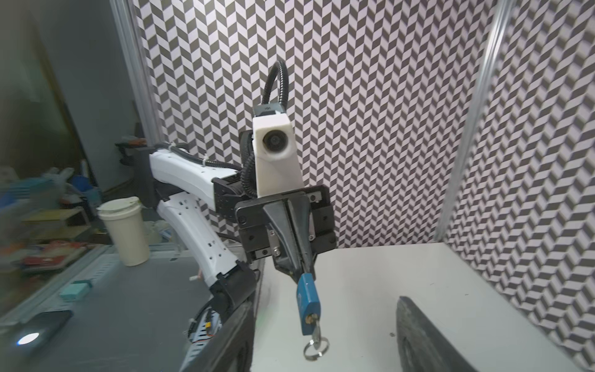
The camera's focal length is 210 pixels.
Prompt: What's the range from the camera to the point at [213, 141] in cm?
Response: ~64.7 cm

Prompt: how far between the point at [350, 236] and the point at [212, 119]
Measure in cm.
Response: ~63.0 cm

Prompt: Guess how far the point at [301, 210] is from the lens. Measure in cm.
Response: ~18.7 cm

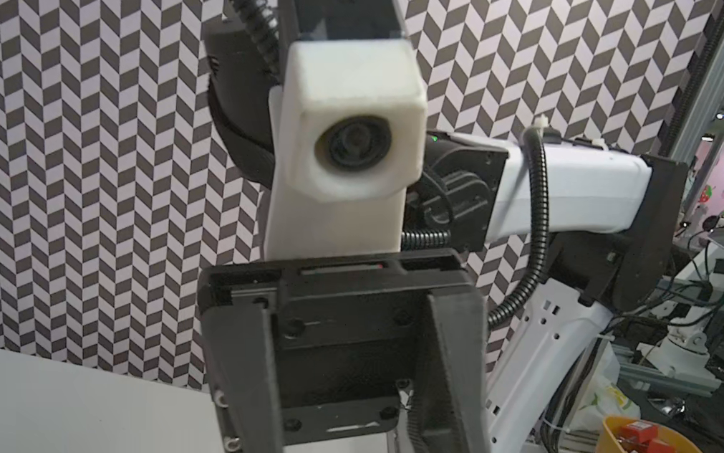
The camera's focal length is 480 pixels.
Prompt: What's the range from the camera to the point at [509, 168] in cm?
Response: ~29.9 cm

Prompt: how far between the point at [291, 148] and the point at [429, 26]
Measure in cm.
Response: ~59.6 cm

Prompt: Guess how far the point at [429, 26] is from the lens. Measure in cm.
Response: ~68.2 cm

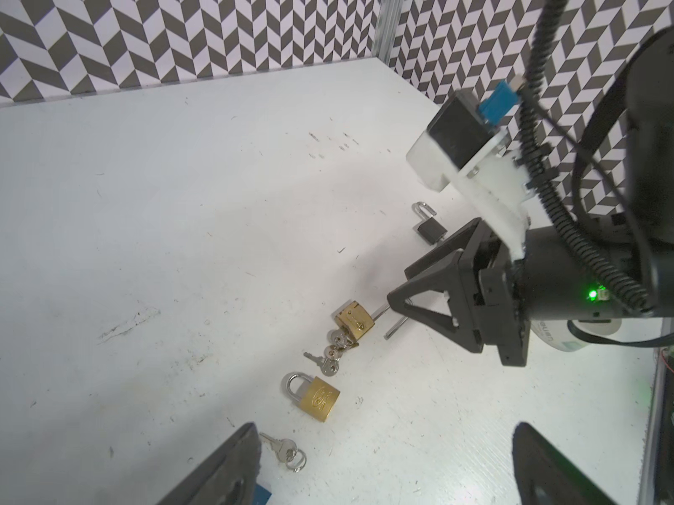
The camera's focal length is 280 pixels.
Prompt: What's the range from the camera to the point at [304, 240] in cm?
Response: ~32.5 cm

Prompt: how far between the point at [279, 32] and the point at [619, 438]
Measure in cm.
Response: ~71.3 cm

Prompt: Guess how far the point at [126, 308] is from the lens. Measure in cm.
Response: ~25.7 cm

